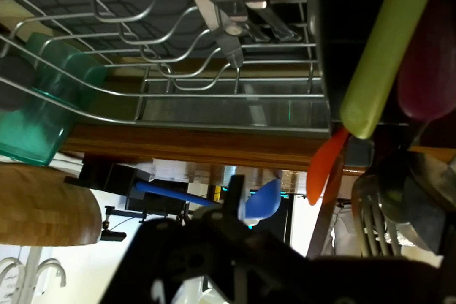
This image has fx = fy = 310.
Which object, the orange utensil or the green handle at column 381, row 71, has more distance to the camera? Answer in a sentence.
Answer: The more distant is the orange utensil.
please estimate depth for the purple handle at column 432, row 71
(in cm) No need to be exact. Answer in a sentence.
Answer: That's 11 centimeters.
